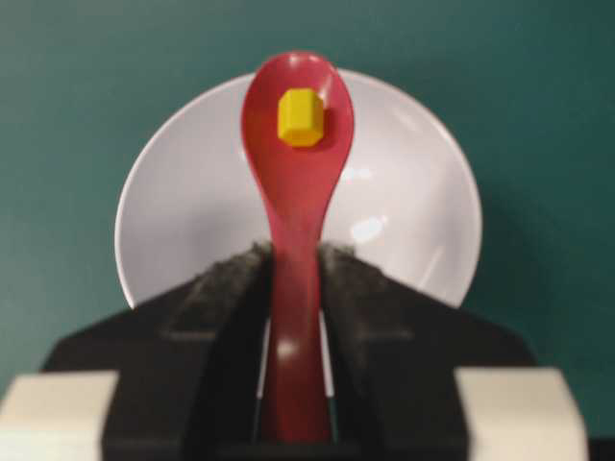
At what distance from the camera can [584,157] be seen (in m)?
0.34

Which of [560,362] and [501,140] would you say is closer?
[560,362]

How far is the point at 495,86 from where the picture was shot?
1.189ft

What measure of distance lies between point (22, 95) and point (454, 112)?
0.849 feet

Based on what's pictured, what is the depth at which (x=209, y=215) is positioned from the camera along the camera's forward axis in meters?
0.30

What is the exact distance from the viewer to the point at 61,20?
1.328 feet

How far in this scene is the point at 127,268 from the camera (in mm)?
254

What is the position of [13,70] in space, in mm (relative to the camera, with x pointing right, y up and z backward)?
(-181, 105, -389)

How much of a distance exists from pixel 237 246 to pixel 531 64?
0.678 ft

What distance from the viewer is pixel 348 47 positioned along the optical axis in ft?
1.25

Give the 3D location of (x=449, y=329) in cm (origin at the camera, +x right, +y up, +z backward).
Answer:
(2.1, -1.3, -9.1)

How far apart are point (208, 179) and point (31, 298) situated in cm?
11.4

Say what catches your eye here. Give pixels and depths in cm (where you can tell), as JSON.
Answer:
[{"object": "block", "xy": [299, 117]}, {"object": "bowl", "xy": [404, 192], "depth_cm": 30.0}, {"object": "spoon", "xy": [295, 182]}]

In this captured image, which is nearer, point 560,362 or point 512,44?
point 560,362

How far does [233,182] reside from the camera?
31.3 centimetres

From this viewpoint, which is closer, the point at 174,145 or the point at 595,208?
the point at 174,145

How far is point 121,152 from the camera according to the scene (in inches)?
14.12
